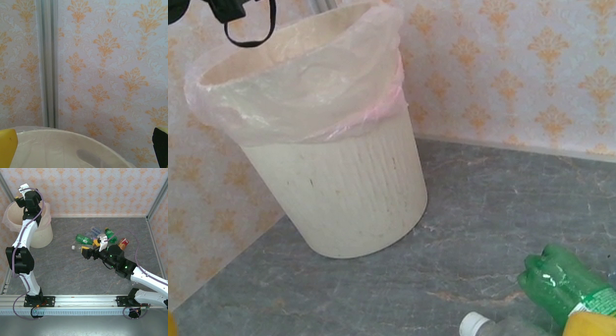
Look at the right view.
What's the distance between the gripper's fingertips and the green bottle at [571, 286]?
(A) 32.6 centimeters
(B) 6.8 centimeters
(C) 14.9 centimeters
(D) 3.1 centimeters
(A) 32.6 centimeters

